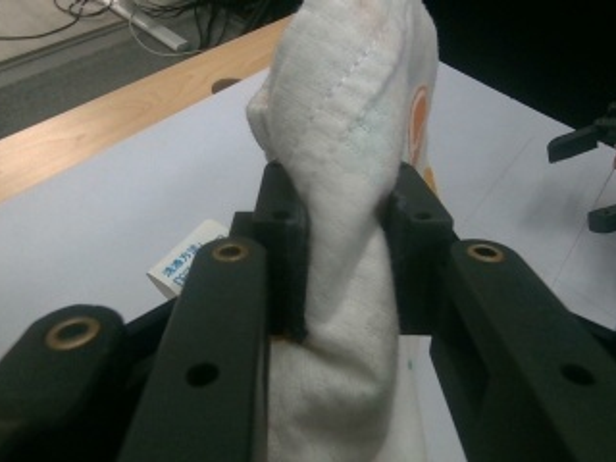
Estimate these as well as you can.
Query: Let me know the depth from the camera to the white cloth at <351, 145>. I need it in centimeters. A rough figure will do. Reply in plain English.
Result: Looking through the camera, the white cloth at <351, 145> is about 9 centimeters away.
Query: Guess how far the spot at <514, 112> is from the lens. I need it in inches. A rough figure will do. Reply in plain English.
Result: The depth of the spot at <514, 112> is 21 inches.
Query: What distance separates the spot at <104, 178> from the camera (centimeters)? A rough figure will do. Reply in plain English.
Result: In camera coordinates, the spot at <104, 178> has a depth of 37 centimeters.
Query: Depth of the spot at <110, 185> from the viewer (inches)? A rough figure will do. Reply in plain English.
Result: The spot at <110, 185> has a depth from the camera of 14 inches.
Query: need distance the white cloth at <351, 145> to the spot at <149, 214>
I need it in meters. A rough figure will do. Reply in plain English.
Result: The segment joining the white cloth at <351, 145> and the spot at <149, 214> has a length of 0.30 meters.
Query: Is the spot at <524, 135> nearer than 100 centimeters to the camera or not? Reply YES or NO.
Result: YES
